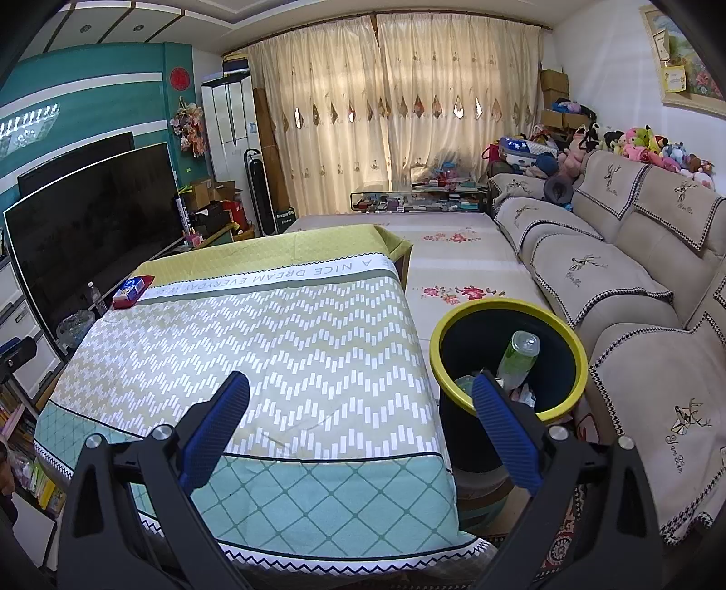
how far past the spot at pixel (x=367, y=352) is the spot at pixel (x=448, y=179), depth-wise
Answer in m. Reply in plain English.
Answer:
Depth difference is 2.18 m.
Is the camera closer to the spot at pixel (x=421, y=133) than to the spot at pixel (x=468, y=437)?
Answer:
No
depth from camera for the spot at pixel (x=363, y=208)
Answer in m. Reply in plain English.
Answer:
The spot at pixel (x=363, y=208) sits about 2.66 m away.
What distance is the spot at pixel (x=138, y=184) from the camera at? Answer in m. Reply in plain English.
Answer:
Estimated at 1.42 m.
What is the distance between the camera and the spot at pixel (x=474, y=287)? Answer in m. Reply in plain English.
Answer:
1.33 m.
